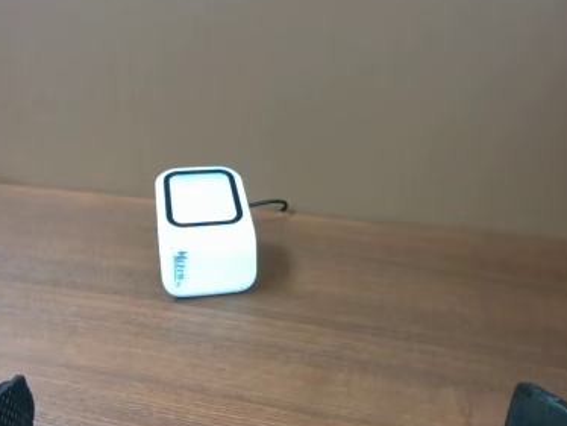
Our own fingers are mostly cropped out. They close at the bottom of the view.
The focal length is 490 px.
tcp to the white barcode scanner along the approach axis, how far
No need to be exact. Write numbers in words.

Thirty-five centimetres.

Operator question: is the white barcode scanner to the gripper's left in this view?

Yes.

